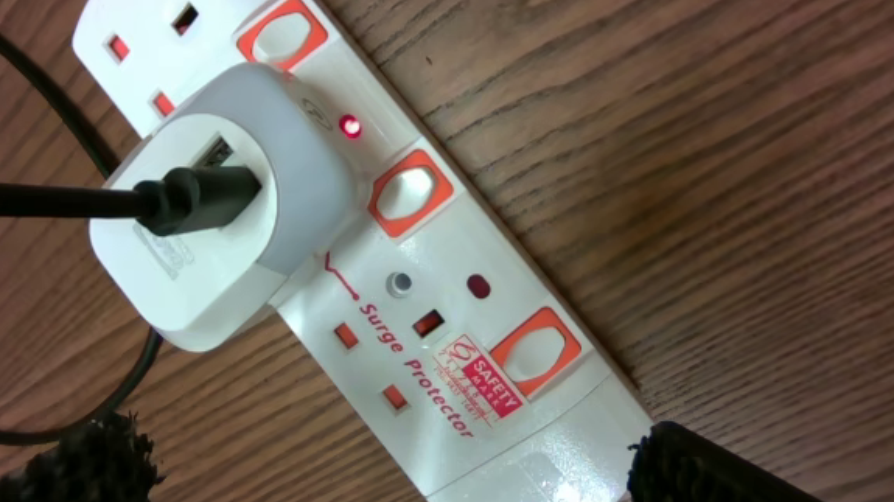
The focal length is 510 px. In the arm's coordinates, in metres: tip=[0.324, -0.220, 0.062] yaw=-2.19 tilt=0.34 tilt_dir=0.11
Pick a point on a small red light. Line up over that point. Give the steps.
Small red light: pixel (350, 125)
Spot straight below the gripper: (440, 362)
Gap right in the picture ≈ -0.026 m
Gap up in the picture ≈ 0.062 m
Picture right, in the arm's axes = (cos(yaw), sin(yaw)) = (cos(-2.19), sin(-2.19)) = (-0.580, -0.814)
Picture up, in the arm's axes = (-sin(yaw), cos(yaw)) = (0.814, -0.580)
Move = gap right × picture right + gap up × picture up = -0.026 × (-0.580, -0.814) + 0.062 × (0.814, -0.580) = (0.066, -0.015) m
Target = tip + move = (0.324, -0.220) + (0.066, -0.015) = (0.390, -0.235) m
Distance to move = √(0.066² + (-0.015)²) = 0.068 m
Lined up before the move (within 0.02 m)? 0.068 ≥ 0.02, so no
